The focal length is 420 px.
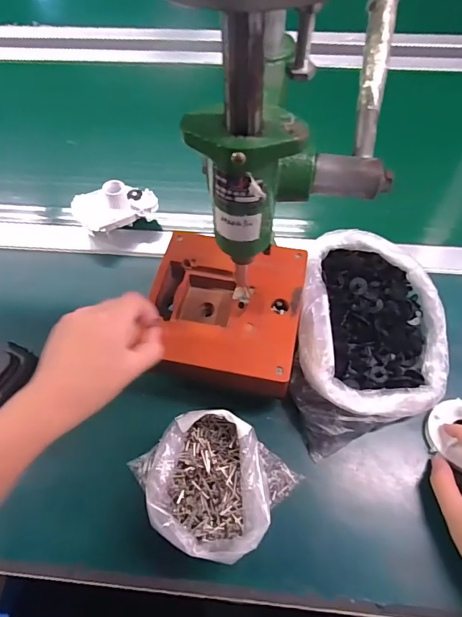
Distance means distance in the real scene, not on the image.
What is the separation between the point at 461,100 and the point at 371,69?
2.525ft

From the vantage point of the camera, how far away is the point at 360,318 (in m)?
0.454

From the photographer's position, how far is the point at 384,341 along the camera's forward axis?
0.452 meters

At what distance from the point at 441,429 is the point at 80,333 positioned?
340 millimetres

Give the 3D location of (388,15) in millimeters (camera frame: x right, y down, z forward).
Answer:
(104, -193, 274)

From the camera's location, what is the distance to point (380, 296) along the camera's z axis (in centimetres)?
47.1

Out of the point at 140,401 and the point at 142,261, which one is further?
the point at 142,261

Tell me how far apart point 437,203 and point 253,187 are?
0.984 metres

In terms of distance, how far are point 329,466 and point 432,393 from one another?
13.0 centimetres

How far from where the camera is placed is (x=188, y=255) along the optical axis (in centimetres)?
44.1

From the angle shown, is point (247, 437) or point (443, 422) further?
point (443, 422)

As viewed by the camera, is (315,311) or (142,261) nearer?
(315,311)

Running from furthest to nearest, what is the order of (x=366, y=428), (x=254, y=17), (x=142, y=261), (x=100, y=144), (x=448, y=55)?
(x=100, y=144), (x=448, y=55), (x=142, y=261), (x=366, y=428), (x=254, y=17)

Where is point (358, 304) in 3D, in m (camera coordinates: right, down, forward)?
(0.141, -0.005, 0.461)

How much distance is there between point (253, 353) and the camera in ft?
1.256

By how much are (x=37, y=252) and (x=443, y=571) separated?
0.556 m

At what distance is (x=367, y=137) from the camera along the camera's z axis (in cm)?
28.1

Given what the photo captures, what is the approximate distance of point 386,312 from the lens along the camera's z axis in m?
0.456

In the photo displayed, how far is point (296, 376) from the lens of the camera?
408 mm

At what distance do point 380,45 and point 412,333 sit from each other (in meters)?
0.284

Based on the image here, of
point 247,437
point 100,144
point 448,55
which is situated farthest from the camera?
point 100,144

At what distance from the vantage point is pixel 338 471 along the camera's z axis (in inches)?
17.08

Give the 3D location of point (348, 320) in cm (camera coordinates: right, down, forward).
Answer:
(12.9, 1.3, 45.6)
